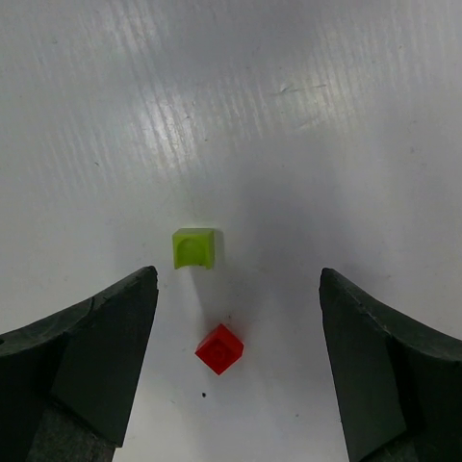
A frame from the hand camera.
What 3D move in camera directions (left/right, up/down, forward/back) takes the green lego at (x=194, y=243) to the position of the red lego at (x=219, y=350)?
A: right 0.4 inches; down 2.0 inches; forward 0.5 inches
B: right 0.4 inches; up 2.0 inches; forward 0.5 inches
A

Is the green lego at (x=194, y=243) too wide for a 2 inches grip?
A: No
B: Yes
A

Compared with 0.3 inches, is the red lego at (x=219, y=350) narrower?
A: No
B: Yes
A

